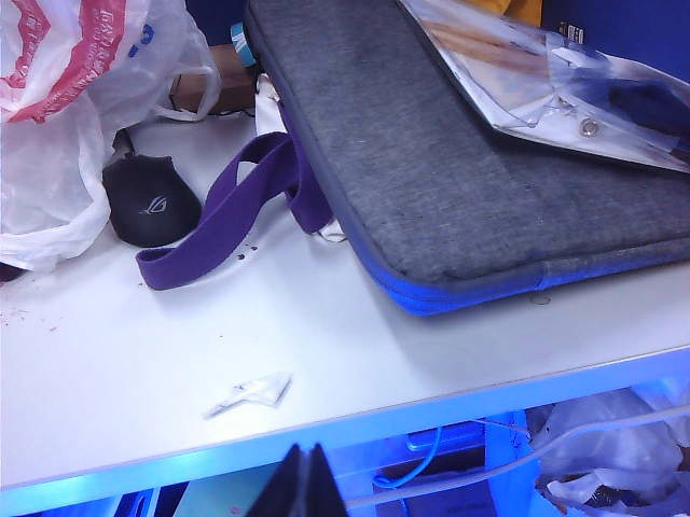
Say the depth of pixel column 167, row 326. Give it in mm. About 298 mm.
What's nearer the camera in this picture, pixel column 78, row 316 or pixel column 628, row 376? Pixel column 628, row 376.
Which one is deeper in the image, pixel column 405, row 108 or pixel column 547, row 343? Pixel column 405, row 108.
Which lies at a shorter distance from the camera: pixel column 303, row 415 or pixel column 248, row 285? Pixel column 303, row 415.
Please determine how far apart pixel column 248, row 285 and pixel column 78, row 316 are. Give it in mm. About 109 mm.
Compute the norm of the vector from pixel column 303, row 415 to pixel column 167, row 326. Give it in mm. About 111 mm.
